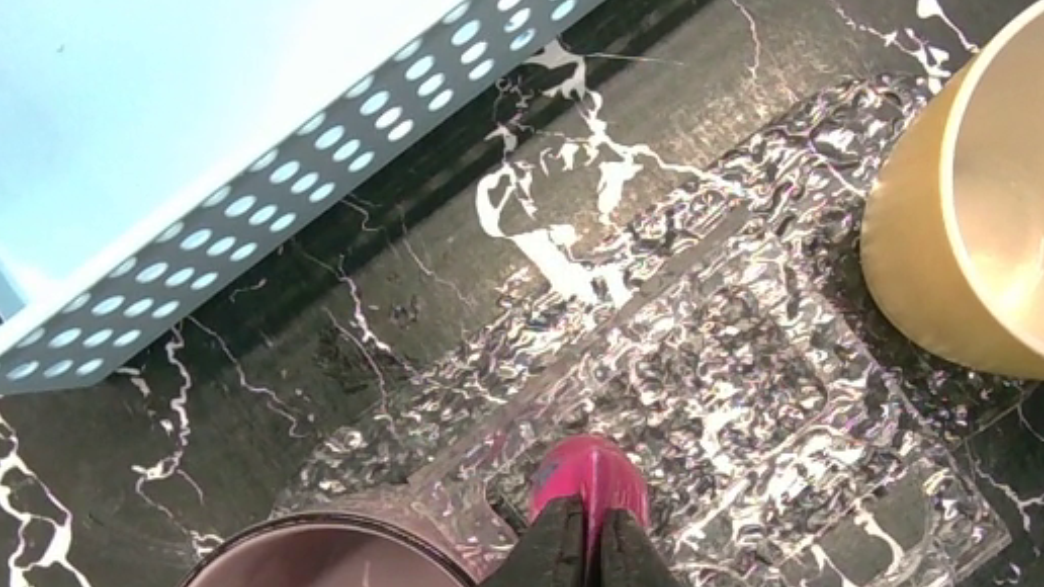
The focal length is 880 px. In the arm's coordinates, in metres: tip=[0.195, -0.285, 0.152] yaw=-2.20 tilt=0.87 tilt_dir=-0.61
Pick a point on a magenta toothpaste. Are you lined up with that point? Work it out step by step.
Magenta toothpaste: at (589, 478)
Spot straight below the gripper: (589, 525)
Error right in the picture ≈ 0.001 m
Error up in the picture ≈ 0.009 m
Picture right, in the arm's axes = (cos(yaw), sin(yaw)) = (cos(-2.20), sin(-2.20)) = (-0.589, -0.808)
Picture up, in the arm's axes = (-sin(yaw), cos(yaw)) = (0.808, -0.589)
Move = error right × picture right + error up × picture up = 0.001 × (-0.589, -0.808) + 0.009 × (0.808, -0.589) = (0.007, -0.006) m
Target = tip + move = (0.195, -0.285) + (0.007, -0.006) = (0.202, -0.291) m
Distance to move = √(0.007² + (-0.006)²) = 0.009 m
Lined up (within 0.02 m)? 0.009 < 0.02, so yes
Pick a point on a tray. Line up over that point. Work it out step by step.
Tray: at (773, 391)
Spot straight below the gripper: (589, 525)
Error right in the picture ≈ 0.054 m
Error up in the picture ≈ 0.026 m
Picture right, in the arm's axes = (cos(yaw), sin(yaw)) = (cos(-2.20), sin(-2.20)) = (-0.589, -0.808)
Picture up, in the arm's axes = (-sin(yaw), cos(yaw)) = (0.808, -0.589)
Move = error right × picture right + error up × picture up = 0.054 × (-0.589, -0.808) + 0.026 × (0.808, -0.589) = (-0.011, -0.059) m
Target = tip + move = (0.195, -0.285) + (-0.011, -0.059) = (0.184, -0.344) m
Distance to move = √((-0.011)² + (-0.059)²) = 0.060 m
Lined up to begin with (within 0.02 m)? 0.060 ≥ 0.02, so no
